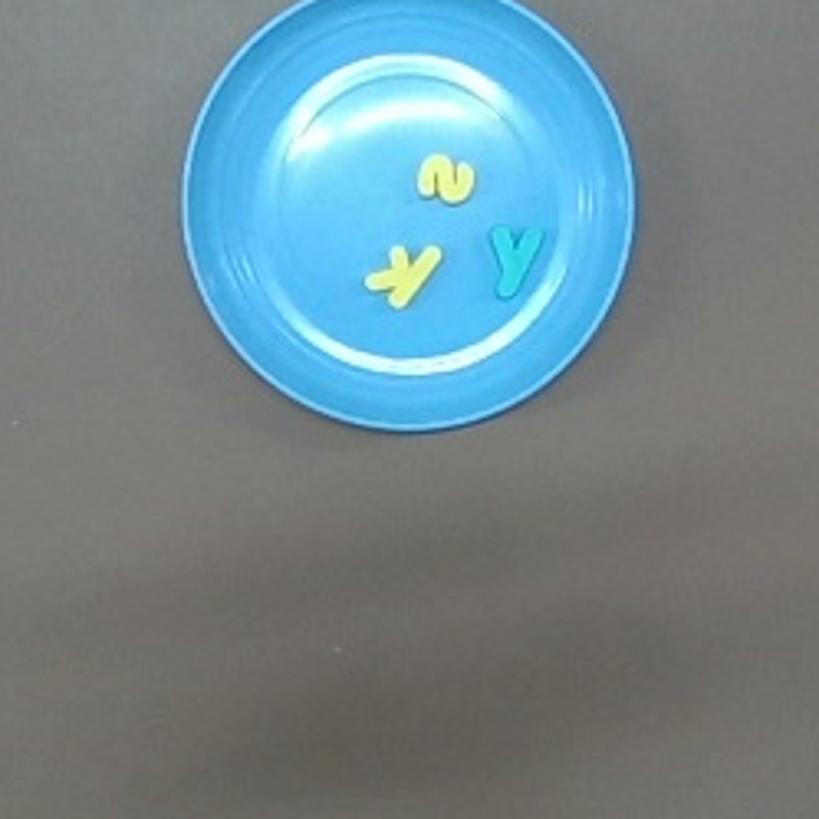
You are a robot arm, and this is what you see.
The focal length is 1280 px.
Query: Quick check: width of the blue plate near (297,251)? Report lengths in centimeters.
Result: Approx. 19.9 cm.
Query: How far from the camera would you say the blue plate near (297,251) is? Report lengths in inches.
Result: Approx. 22.6 in.
